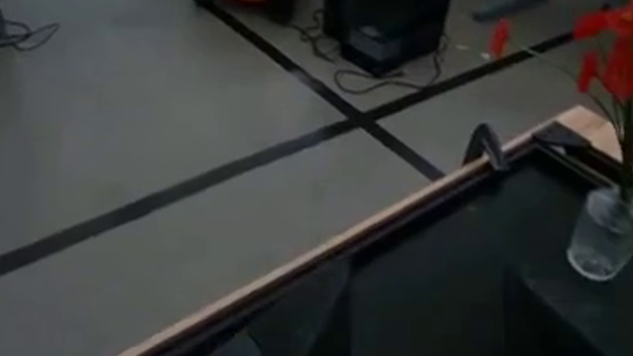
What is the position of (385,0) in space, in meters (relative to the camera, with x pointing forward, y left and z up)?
(2.475, -0.303, 0.769)

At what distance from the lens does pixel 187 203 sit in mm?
1906

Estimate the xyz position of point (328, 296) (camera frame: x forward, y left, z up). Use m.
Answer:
(0.086, -0.002, -0.018)

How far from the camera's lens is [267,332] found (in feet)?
0.248

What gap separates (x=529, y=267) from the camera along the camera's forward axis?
590mm

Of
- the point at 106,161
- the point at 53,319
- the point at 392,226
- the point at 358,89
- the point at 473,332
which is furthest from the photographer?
the point at 358,89

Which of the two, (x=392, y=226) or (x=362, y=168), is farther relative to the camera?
(x=362, y=168)

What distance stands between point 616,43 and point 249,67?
2.219 meters

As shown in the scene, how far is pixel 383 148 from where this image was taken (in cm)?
219.8

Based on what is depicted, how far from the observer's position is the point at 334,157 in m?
2.140

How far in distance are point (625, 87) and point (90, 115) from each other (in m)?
2.092

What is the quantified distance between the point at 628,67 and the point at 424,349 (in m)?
0.299

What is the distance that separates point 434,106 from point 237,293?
6.765 ft

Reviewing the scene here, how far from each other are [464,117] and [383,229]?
6.333 feet

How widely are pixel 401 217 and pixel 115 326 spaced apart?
1.149 m

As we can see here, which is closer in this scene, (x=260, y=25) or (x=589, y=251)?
(x=589, y=251)

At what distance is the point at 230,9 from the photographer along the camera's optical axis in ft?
9.862

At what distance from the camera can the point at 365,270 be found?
576 millimetres

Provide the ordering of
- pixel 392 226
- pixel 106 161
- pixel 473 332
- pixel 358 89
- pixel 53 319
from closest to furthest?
pixel 473 332, pixel 392 226, pixel 53 319, pixel 106 161, pixel 358 89

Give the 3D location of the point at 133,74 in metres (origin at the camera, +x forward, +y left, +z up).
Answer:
(2.466, 0.751, 0.426)

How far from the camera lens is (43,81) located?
2.378 m

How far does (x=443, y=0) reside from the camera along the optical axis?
2.647 metres
